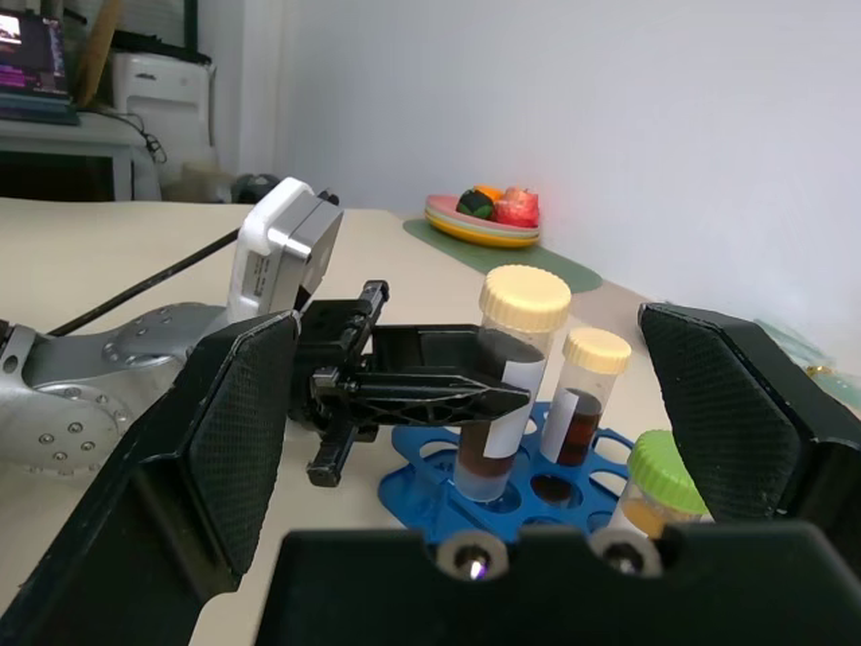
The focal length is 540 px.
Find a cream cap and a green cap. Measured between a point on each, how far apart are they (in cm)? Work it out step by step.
Cream cap: pixel (528, 299), depth: about 21.0 cm
Green cap: pixel (655, 464), depth: about 19.4 cm
Difference across the image: about 7.5 cm
Depth difference = 21.0 - 19.4 = 1.6 cm
Straight-line distance = sqrt(difference across the image^2 + depth difference^2) = sqrt(7.5^2 + 1.6^2) = 7.7 cm
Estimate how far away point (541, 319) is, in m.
0.210
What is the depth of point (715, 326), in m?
0.080
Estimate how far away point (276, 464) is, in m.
0.088
